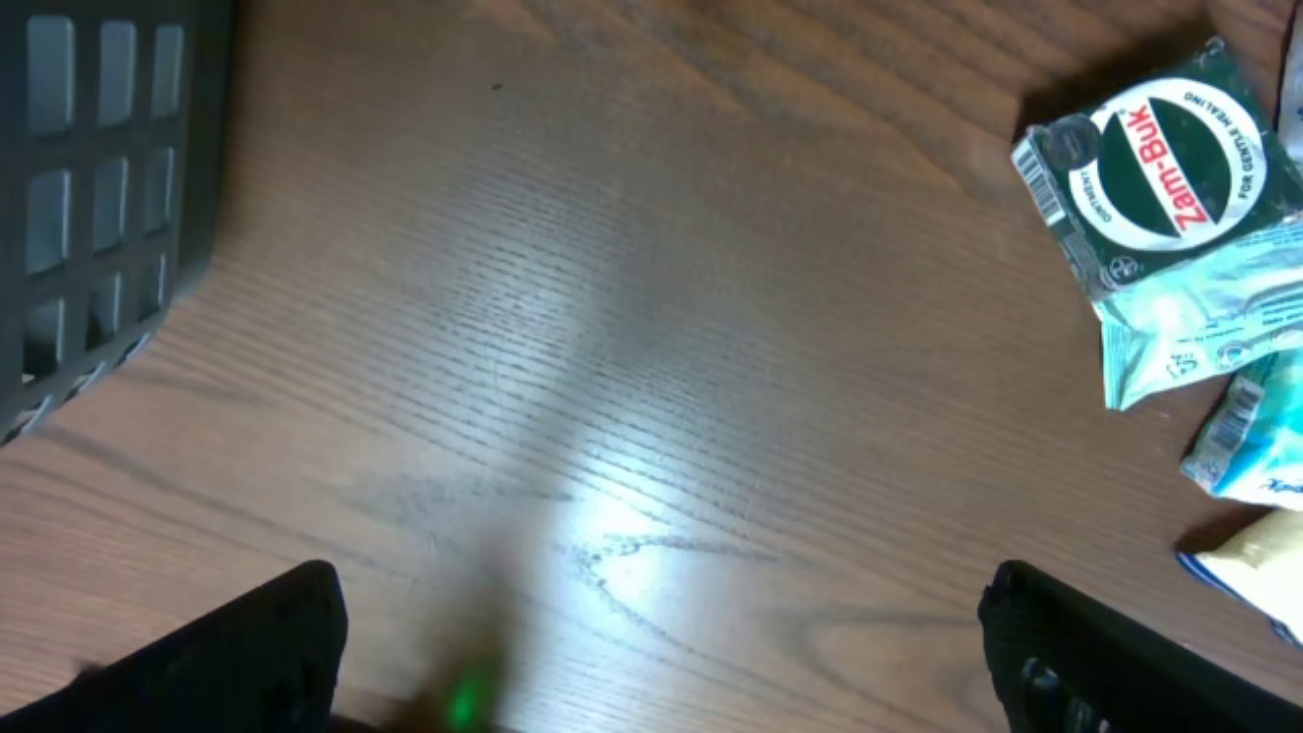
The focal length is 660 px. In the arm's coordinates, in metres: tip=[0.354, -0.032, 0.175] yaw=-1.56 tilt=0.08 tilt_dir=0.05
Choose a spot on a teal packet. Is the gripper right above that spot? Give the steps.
Teal packet: at (1242, 461)
Going straight down, the gripper lands at: (655, 285)
Gap right in the picture ≈ 0.239 m
Gap up in the picture ≈ -0.063 m
Picture right, in the arm's axes = (cos(yaw), sin(yaw)) = (cos(-1.56), sin(-1.56)) = (0.011, -1.000)
Picture up, in the arm's axes = (-sin(yaw), cos(yaw)) = (1.000, 0.011)
Move = gap right * picture right + gap up * picture up = 0.239 * (0.011, -1.000) + (-0.063) * (1.000, 0.011) = (-0.060, -0.240) m
New position = tip + move = (0.354, -0.032) + (-0.060, -0.240) = (0.294, -0.272) m
Distance to move = sqrt((-0.060)^2 + (-0.240)^2) = 0.247 m
Lined up (within 0.02 m)? 0.247 >= 0.02, so no
